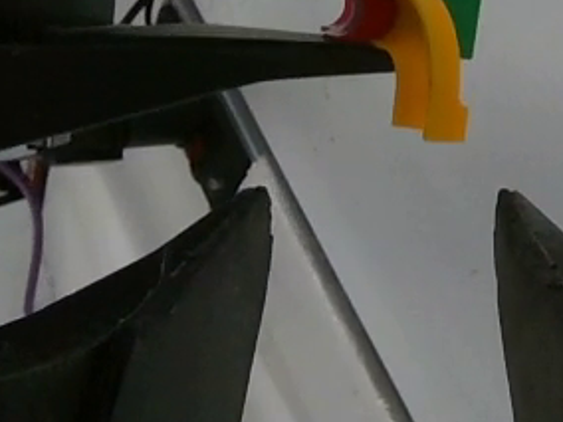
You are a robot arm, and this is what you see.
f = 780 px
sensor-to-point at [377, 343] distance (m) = 0.485
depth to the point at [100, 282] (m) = 0.105
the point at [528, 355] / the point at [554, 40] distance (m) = 0.264
